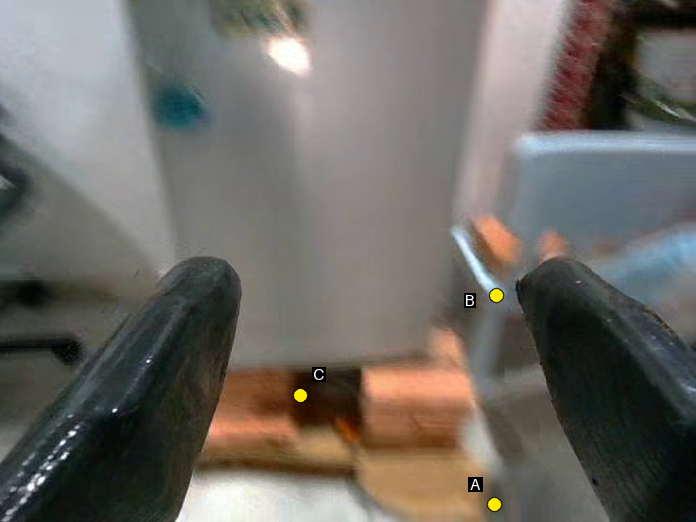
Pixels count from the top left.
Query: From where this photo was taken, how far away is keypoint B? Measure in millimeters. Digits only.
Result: 813
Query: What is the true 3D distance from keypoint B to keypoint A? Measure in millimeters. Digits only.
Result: 401
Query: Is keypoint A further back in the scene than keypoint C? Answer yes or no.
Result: No
